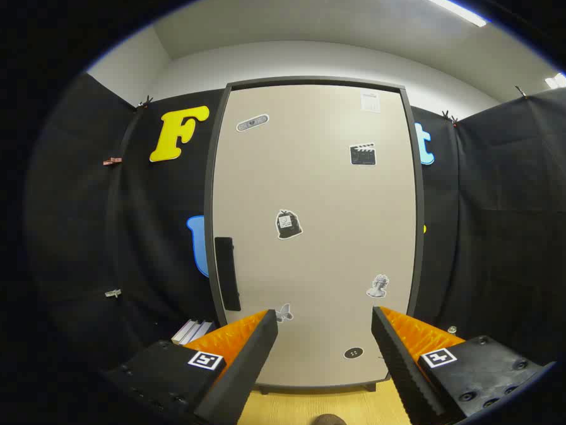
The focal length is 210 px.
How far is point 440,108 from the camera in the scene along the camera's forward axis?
2.926ft

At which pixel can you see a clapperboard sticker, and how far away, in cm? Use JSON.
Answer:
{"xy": [363, 155], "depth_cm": 29.8}

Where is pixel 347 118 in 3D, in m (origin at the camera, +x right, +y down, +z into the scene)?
(0.100, -0.183, 0.302)

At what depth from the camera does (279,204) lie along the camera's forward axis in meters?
0.301

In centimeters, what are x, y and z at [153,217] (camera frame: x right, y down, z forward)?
(-56.3, 1.4, 76.5)

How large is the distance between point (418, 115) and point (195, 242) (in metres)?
1.355

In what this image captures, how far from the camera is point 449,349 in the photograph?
0.049 metres

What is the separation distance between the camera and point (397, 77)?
0.908 m

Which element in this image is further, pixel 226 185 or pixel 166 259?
pixel 166 259

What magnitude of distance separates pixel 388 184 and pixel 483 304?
98.1 cm

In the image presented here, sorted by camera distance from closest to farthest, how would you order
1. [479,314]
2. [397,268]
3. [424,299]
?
[397,268] → [479,314] → [424,299]

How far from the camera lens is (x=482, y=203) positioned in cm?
65.3

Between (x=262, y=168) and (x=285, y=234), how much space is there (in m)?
0.117

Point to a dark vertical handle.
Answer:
(226, 273)

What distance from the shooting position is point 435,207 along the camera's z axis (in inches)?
33.81

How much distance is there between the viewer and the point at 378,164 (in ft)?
0.975

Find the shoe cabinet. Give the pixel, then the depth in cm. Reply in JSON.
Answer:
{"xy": [315, 234], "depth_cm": 29.7}

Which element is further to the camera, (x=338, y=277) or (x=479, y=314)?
(x=479, y=314)

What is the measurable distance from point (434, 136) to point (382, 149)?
97.2cm

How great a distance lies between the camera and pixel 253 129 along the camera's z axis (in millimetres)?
309
